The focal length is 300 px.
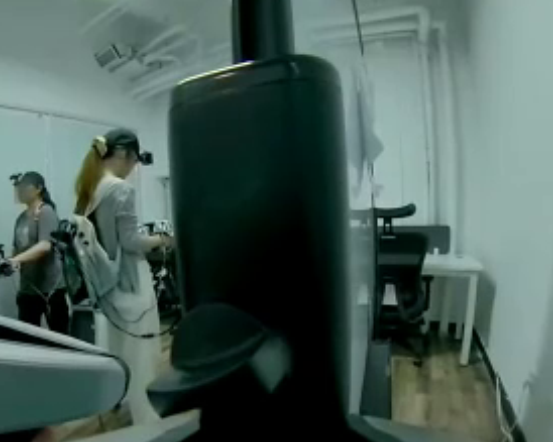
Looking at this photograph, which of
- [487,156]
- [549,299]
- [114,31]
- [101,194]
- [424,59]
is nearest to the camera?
[549,299]

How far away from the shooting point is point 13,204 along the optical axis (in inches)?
101.02

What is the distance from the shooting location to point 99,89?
363.0 cm

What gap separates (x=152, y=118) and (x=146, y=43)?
107.4 centimetres

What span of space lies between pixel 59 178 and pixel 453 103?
421.2cm

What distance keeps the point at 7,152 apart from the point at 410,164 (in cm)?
410.5

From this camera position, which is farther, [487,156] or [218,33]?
[218,33]

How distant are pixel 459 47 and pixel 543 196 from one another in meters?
2.236

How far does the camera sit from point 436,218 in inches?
110.68

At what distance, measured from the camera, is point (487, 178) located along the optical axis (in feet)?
7.449

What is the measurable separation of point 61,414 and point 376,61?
3679 millimetres

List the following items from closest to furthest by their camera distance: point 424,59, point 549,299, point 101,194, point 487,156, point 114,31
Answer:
1. point 549,299
2. point 101,194
3. point 487,156
4. point 424,59
5. point 114,31

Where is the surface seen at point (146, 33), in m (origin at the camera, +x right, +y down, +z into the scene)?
(-1.774, -2.646, 3.798)

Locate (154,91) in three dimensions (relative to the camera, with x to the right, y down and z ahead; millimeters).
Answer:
(-1723, -1877, 4108)

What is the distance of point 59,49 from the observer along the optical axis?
3079 mm

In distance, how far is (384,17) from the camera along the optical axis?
2.776 meters

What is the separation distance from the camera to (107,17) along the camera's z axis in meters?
2.829

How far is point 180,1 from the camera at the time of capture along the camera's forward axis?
327.8cm

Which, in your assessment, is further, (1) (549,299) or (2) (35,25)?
(2) (35,25)

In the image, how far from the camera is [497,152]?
6.476 ft

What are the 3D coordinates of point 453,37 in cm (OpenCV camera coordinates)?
(175.7, -190.0, 266.3)

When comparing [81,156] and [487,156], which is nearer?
[487,156]

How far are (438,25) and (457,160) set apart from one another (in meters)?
1.434
